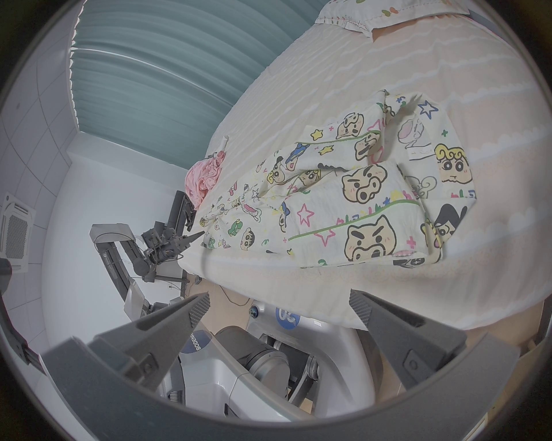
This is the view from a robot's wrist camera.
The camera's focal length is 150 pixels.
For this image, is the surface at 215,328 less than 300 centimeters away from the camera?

Yes

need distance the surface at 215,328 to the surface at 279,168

162.5 centimeters

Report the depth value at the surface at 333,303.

15.4 centimeters

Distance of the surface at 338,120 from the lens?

20.6 centimeters

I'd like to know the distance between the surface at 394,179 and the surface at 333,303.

14.5 centimeters

